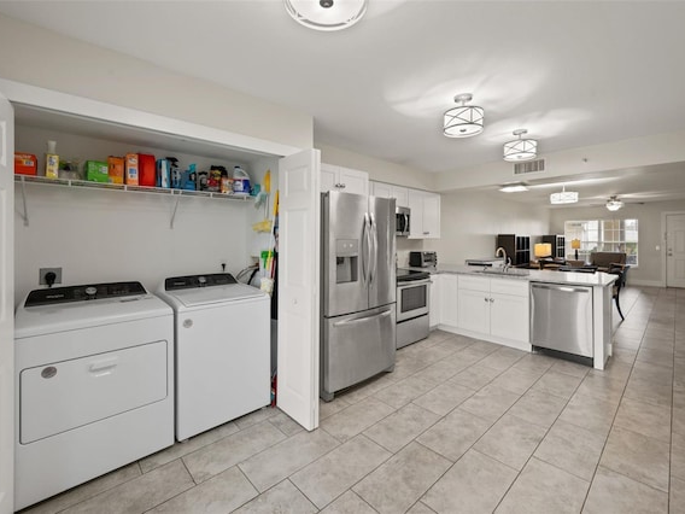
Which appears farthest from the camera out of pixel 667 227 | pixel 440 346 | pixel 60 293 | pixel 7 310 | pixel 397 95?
pixel 667 227

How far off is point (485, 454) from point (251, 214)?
105 inches

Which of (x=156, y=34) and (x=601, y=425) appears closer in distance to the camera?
(x=156, y=34)

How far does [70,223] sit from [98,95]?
0.97 metres

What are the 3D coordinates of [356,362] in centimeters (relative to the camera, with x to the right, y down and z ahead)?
(13, 95, 291)

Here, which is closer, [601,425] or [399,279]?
[601,425]

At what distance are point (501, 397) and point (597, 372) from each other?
131 cm

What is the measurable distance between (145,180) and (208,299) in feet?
3.37

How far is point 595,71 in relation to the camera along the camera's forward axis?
212 cm

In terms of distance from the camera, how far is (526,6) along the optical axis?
5.03 feet

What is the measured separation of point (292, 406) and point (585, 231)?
11440mm

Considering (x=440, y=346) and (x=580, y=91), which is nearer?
(x=580, y=91)

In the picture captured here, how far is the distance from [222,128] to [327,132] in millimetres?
1343

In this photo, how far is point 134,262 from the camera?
8.46 feet

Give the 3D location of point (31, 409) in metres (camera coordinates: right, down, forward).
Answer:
(-1.57, 0.77, 1.67)

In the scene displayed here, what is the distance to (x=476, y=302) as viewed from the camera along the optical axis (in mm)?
4227

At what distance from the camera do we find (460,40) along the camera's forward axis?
1.81 meters

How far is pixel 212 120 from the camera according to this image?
2302 millimetres

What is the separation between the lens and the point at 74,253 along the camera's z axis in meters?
2.33

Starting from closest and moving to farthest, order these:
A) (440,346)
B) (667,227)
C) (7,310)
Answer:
(7,310), (440,346), (667,227)

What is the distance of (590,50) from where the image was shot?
6.16ft

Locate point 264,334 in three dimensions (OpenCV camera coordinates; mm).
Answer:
(-605, 609, 2548)

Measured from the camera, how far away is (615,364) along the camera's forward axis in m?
3.41
